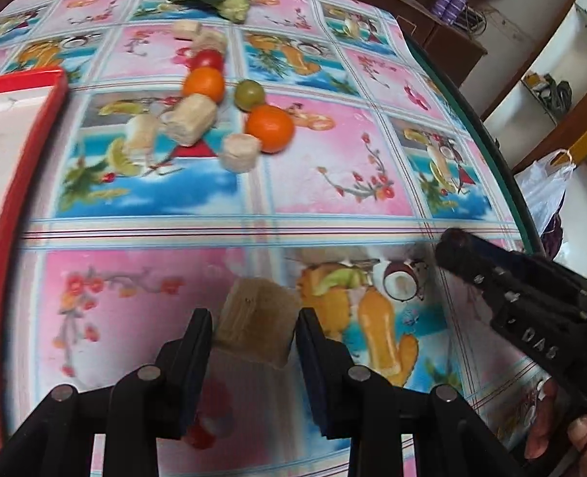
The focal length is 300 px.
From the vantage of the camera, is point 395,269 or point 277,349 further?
point 395,269

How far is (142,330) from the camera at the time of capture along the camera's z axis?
0.13 meters

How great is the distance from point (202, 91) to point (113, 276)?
14.1 centimetres

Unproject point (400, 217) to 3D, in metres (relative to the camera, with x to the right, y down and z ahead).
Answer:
(0.085, -0.017, 0.225)

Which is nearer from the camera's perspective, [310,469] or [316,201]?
[310,469]

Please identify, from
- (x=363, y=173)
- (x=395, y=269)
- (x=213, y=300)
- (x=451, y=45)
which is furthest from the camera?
(x=451, y=45)

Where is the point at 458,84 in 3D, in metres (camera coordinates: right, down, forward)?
(0.945, -0.838, 1.306)

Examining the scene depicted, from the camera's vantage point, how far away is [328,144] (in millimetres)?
235

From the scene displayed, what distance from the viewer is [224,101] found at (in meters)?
0.22

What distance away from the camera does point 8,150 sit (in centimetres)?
13.9

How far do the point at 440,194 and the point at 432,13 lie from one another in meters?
1.35

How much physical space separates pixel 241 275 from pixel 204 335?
0.07 m

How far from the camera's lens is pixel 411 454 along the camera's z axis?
14.3cm

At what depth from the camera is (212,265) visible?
0.16 meters

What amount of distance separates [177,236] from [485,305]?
0.25m

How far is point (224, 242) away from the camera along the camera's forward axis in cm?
16.9

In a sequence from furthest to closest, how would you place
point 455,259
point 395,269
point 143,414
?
point 395,269, point 455,259, point 143,414

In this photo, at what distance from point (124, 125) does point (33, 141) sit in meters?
0.07

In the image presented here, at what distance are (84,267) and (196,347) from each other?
0.315 ft

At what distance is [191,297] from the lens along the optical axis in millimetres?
149

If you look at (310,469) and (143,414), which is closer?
(143,414)

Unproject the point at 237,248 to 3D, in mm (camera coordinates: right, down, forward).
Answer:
(-32, 6, 170)

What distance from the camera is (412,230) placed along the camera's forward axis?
22.3 centimetres
